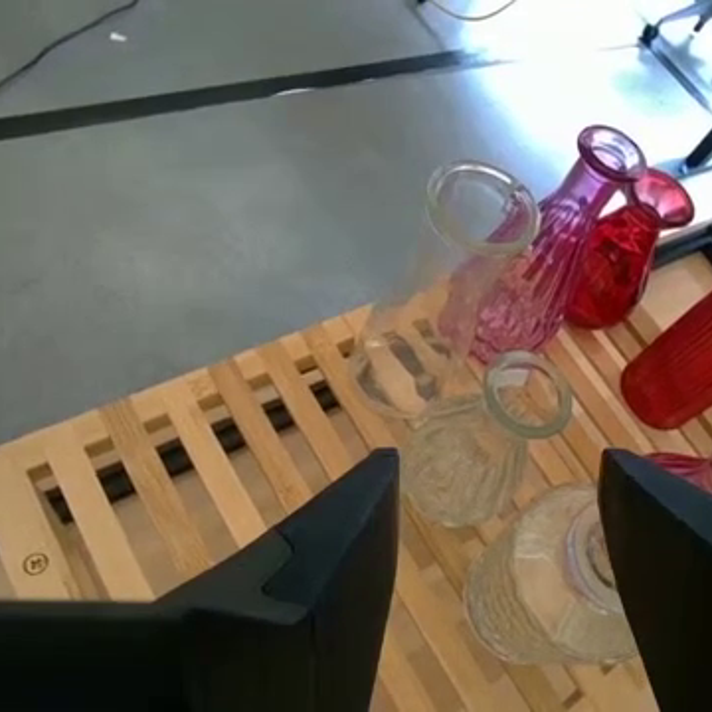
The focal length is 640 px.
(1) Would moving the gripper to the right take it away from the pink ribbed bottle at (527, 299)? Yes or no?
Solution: No
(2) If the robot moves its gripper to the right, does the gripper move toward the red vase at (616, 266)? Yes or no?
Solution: Yes
